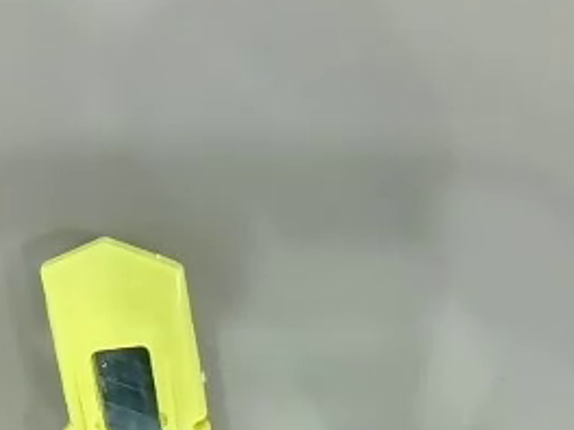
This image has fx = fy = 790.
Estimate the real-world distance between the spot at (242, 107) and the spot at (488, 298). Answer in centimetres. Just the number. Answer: 5.4
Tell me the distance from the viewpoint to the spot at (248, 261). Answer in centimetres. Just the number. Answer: 13.1
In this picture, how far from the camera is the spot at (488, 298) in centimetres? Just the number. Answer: 13.7
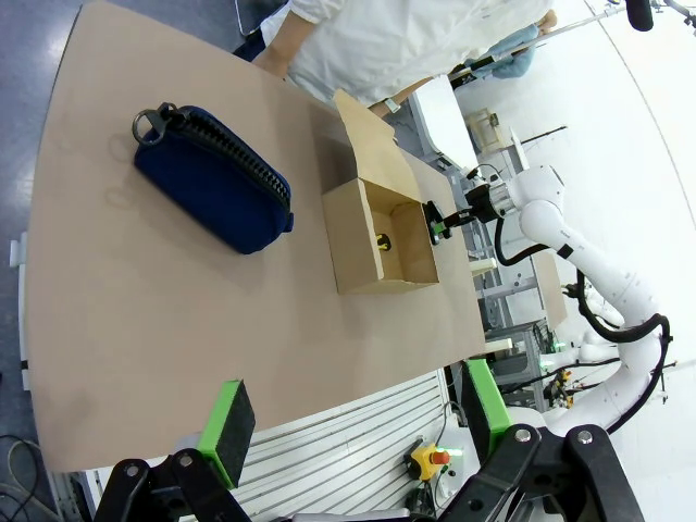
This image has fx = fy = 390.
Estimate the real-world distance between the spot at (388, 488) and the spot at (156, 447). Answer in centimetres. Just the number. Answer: 66.9
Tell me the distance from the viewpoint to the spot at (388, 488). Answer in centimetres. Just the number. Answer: 84.3
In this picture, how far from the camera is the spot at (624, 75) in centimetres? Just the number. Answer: 325.0
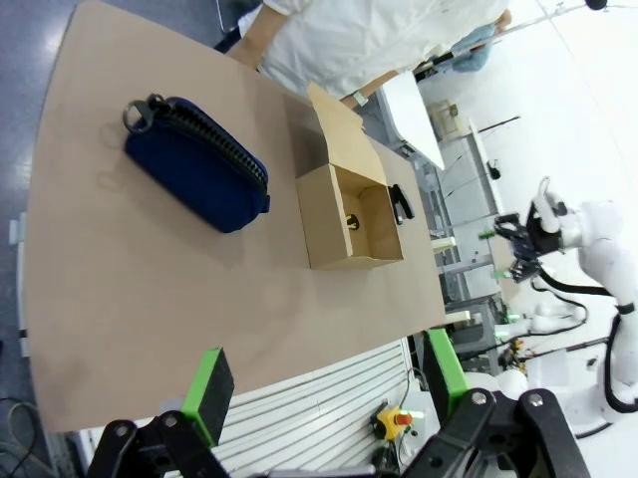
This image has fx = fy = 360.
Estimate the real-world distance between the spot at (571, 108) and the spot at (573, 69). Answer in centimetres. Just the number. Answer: 54.0
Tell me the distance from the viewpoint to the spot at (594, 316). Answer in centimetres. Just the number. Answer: 286.1
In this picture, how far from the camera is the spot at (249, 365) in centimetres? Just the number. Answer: 49.9
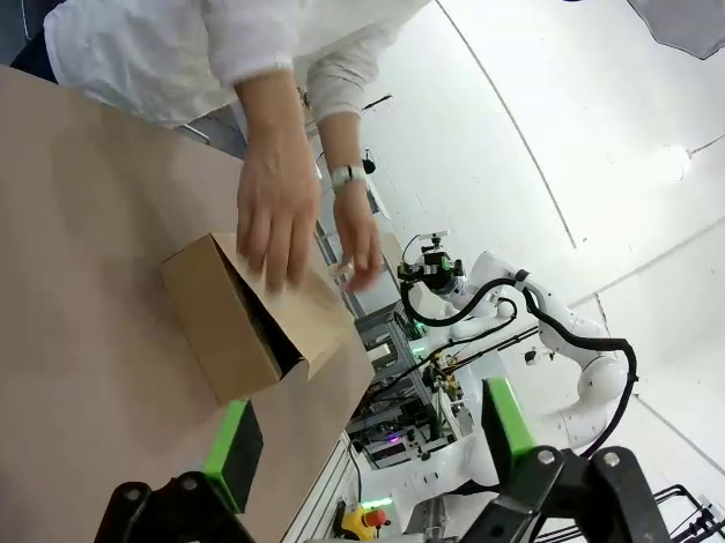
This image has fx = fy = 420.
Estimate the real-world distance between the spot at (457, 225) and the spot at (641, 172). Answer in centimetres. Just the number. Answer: 217.3
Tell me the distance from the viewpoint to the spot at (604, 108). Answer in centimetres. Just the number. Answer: 375.7
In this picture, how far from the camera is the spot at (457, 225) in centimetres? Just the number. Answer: 416.8
